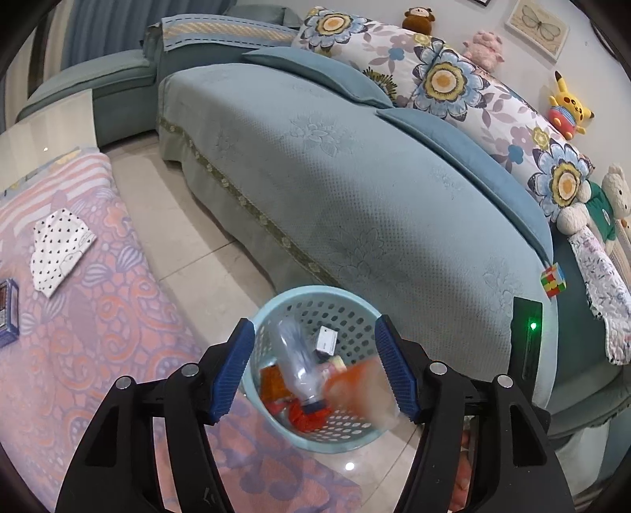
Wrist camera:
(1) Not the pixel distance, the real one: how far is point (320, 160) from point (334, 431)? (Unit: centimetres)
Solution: 46.8 cm
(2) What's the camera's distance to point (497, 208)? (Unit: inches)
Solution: The depth is 20.1 in.
